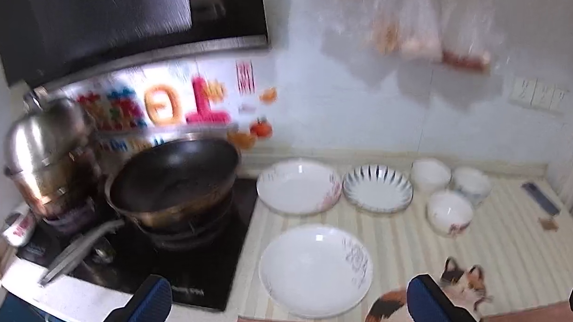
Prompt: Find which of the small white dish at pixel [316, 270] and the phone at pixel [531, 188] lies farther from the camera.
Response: the phone

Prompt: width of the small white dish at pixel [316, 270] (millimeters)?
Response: 217 millimeters

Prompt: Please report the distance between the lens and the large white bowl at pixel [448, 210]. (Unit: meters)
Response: 0.611 meters

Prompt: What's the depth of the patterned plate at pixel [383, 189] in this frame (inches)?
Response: 28.3 inches

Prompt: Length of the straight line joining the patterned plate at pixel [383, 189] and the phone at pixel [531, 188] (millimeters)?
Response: 549 millimeters

